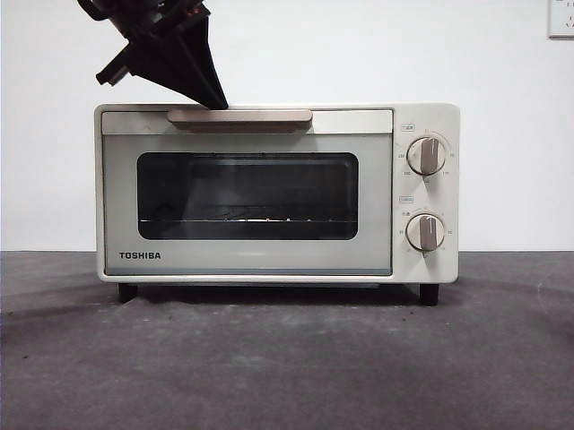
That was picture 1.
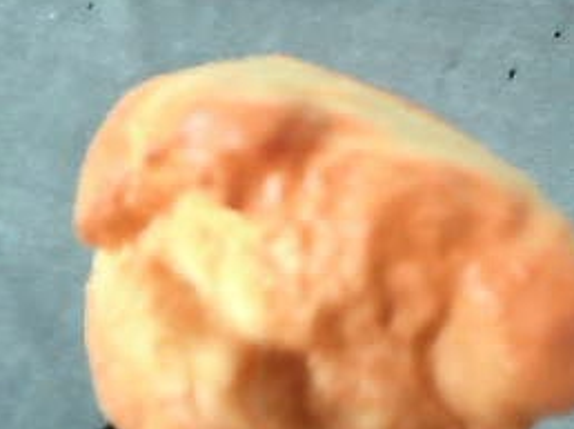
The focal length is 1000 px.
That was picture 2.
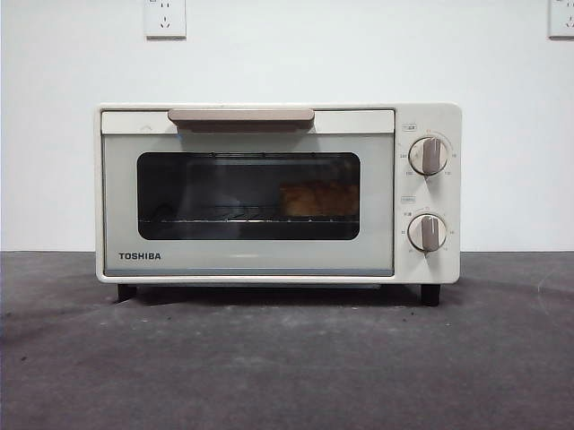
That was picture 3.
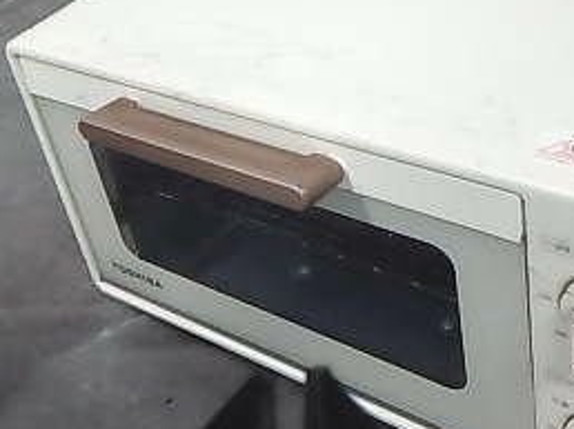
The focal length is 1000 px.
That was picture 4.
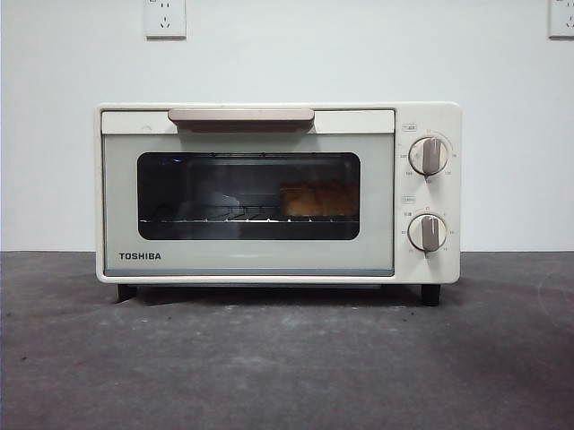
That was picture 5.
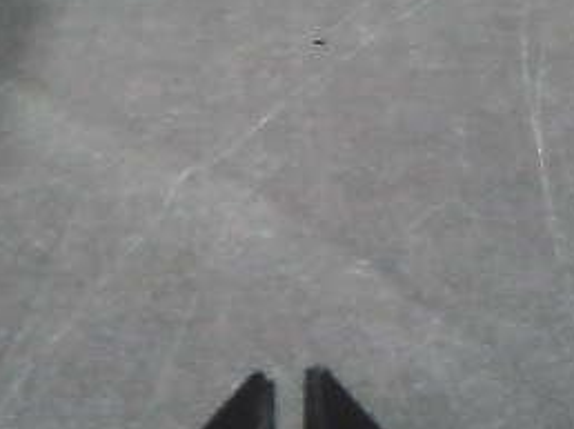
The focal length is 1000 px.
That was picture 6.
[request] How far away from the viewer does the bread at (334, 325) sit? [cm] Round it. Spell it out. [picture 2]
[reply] Nine centimetres
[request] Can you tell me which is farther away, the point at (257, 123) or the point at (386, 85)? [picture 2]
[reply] The point at (386, 85)
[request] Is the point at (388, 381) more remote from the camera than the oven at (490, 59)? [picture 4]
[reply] Yes
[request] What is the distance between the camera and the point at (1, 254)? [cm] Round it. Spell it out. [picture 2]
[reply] Forty-four centimetres
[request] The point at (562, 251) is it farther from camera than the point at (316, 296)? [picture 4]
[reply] No
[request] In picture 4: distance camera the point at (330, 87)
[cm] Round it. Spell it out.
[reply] Forty-four centimetres
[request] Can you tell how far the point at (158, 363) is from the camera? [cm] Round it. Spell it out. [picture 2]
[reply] Nine centimetres
